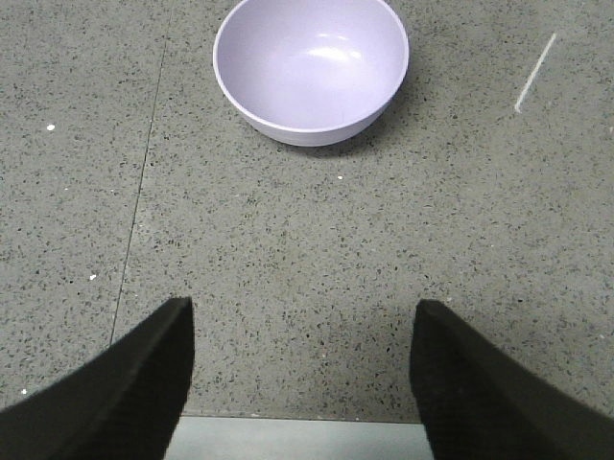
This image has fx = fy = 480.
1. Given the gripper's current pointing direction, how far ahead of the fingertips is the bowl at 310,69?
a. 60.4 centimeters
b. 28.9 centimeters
b.
